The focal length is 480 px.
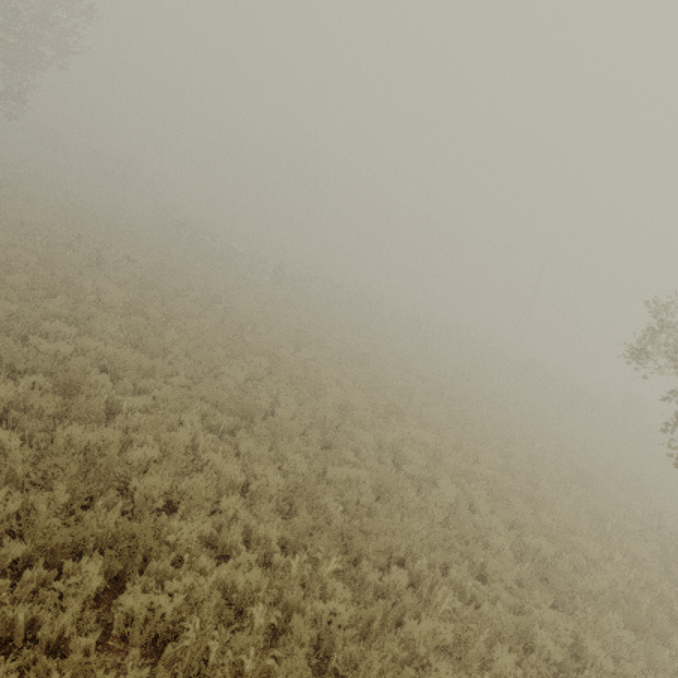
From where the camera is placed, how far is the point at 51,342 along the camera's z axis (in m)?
11.0

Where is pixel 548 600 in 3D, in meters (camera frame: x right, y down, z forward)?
(3.76, 4.63, 8.58)

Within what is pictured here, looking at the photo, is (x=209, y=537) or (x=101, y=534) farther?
(x=209, y=537)

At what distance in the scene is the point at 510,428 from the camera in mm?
19287

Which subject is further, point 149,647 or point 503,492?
point 503,492

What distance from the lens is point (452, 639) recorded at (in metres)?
6.44

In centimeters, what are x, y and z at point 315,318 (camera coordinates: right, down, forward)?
(-111, -115, 2544)

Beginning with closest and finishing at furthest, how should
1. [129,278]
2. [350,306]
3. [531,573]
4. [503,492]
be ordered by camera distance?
[531,573], [503,492], [129,278], [350,306]

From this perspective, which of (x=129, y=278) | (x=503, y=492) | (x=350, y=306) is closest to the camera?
(x=503, y=492)

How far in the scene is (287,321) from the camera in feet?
72.7

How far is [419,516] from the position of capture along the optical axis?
31.4 feet

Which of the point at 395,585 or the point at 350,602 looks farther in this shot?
the point at 395,585

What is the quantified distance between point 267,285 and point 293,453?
2038 cm

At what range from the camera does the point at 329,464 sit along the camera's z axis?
409 inches

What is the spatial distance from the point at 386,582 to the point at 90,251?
17.1 metres

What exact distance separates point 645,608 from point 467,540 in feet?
11.7

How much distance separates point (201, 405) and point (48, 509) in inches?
183

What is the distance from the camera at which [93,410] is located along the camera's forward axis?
29.1ft

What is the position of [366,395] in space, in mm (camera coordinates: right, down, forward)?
(1027, 1873, 16636)

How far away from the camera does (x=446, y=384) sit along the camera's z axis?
23.1 meters

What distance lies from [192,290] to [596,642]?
19.5 m

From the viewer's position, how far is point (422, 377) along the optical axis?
22.9 m
